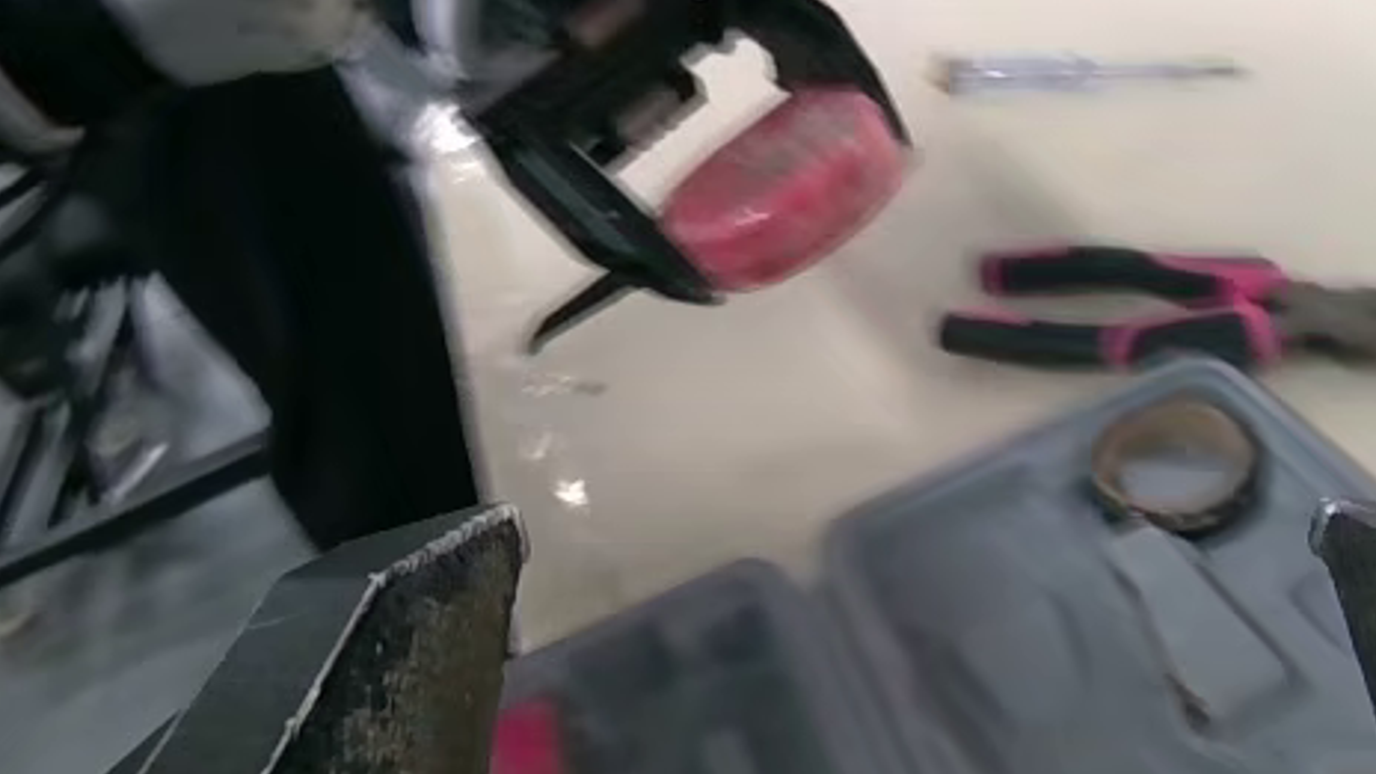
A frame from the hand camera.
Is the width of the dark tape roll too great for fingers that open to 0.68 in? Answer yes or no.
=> Yes
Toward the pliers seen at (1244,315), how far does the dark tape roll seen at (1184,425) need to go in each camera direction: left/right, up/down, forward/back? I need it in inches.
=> right by 0.9, up by 1.2, forward by 0.9
